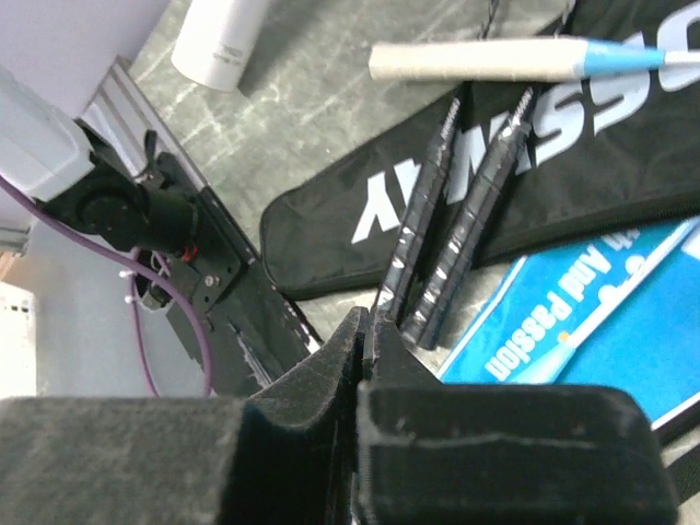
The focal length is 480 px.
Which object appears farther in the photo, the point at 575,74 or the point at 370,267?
the point at 370,267

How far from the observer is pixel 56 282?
0.658 m

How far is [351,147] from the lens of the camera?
16.61 inches

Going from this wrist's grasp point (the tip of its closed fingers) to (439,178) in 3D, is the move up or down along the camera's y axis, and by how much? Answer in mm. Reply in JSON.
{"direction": "up", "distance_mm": 80}

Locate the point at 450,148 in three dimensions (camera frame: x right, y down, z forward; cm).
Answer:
(7.4, -8.5, 34.6)

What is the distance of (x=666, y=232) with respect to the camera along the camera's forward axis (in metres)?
0.264

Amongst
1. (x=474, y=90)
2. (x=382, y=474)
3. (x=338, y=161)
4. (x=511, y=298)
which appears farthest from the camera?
(x=338, y=161)

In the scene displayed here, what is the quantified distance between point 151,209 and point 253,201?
92 mm

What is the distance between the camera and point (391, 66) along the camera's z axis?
361 millimetres

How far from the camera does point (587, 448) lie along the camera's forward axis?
1.17 inches

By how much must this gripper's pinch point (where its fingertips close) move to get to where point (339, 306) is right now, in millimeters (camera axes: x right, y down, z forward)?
(-15, 19, 256)

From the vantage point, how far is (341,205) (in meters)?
0.408

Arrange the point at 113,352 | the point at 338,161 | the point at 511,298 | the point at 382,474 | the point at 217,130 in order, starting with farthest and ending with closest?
the point at 113,352
the point at 217,130
the point at 338,161
the point at 511,298
the point at 382,474

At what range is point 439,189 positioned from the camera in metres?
0.346

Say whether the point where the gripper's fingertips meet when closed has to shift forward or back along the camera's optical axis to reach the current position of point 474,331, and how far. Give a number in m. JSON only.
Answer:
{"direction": "forward", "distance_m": 0.173}

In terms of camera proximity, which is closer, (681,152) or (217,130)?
(681,152)

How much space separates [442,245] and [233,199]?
24.5 centimetres

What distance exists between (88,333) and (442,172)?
486mm

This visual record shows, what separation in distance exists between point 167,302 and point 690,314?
1.555 ft

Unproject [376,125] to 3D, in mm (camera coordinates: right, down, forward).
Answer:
(24, -119, 410)

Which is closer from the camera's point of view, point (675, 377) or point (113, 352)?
point (675, 377)

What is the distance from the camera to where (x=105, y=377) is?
22.33 inches

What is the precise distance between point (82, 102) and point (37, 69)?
67 mm

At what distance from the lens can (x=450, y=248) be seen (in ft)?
1.075

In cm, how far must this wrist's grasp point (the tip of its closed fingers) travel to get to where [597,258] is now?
20.2

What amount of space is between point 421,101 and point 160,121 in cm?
34.8

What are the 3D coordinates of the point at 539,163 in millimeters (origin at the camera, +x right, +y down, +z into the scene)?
(131, -68, 317)
